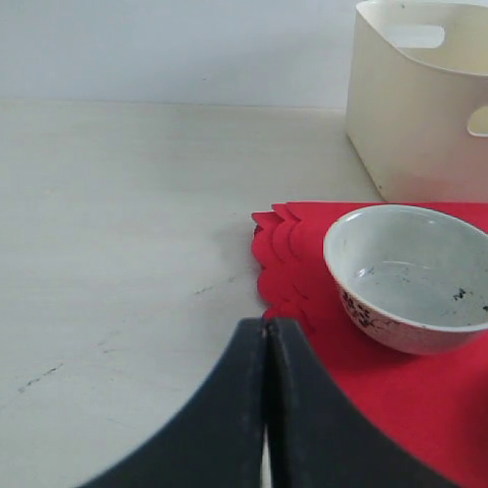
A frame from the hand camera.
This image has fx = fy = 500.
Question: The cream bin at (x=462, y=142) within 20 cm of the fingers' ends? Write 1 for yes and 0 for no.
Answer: 0

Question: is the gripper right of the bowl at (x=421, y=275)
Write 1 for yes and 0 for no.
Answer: 0

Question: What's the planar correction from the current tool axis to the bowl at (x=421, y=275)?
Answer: right 0.11 m / down 0.10 m

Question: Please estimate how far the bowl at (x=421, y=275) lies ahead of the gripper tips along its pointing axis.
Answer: 0.23 m

